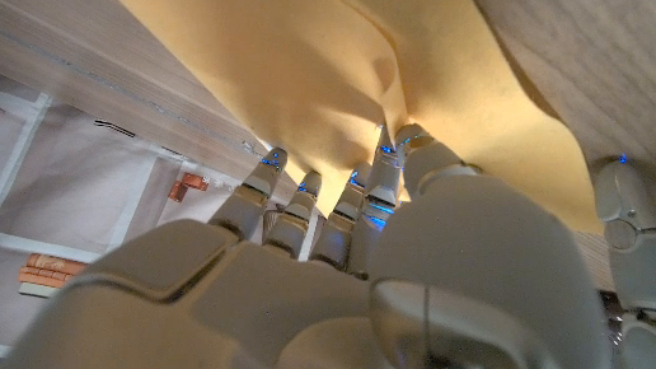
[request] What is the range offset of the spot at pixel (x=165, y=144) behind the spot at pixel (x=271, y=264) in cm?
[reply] 40.7 centimetres.
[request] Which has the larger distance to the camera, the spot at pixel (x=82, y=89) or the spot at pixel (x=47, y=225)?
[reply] The spot at pixel (x=47, y=225).
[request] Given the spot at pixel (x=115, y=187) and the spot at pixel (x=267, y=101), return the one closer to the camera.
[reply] The spot at pixel (x=267, y=101).
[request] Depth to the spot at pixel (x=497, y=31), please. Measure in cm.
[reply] 9.0 centimetres.
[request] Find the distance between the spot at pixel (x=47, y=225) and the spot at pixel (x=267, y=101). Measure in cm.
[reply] 57.9 centimetres.
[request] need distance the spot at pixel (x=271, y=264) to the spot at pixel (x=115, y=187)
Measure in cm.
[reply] 60.8 centimetres.
